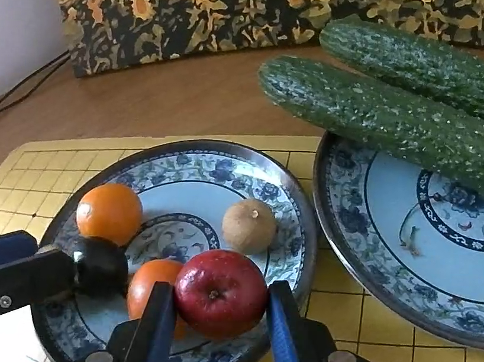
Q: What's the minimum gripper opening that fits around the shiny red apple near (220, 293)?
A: 2.9 cm
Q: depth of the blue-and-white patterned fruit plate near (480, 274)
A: 12.9 cm
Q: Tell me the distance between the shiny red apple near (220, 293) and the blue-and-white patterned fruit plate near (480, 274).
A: 11.7 cm
